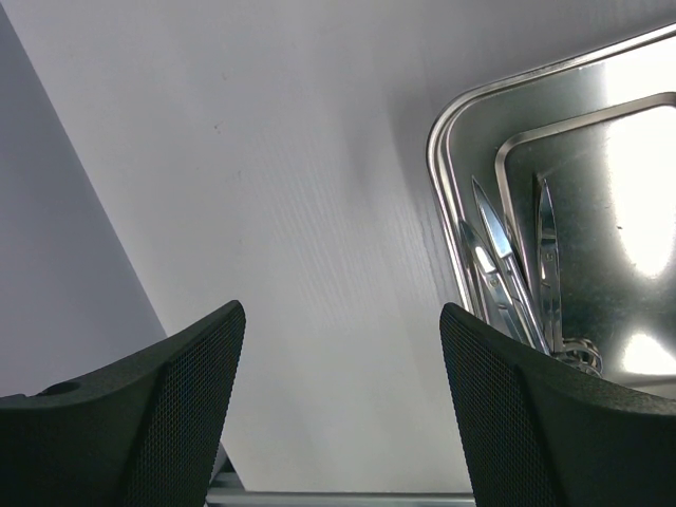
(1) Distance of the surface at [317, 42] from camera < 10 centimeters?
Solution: No.
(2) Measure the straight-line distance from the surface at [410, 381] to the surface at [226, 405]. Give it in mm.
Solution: 197 millimeters.
